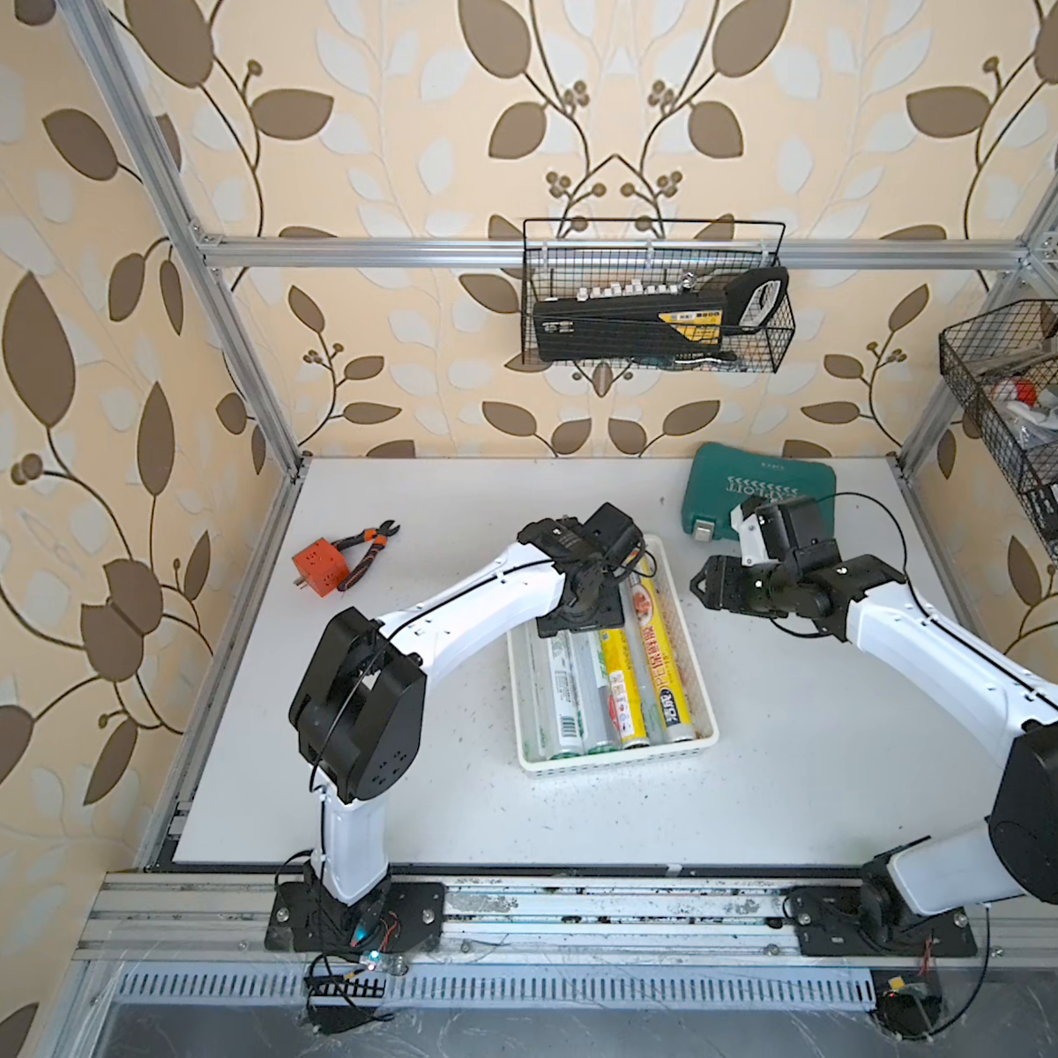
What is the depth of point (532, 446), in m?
1.235
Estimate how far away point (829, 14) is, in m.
0.735
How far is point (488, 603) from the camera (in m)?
0.559
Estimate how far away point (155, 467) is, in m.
0.880
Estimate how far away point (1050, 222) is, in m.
0.880
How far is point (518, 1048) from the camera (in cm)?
68.4
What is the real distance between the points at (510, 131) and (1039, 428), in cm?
73.8
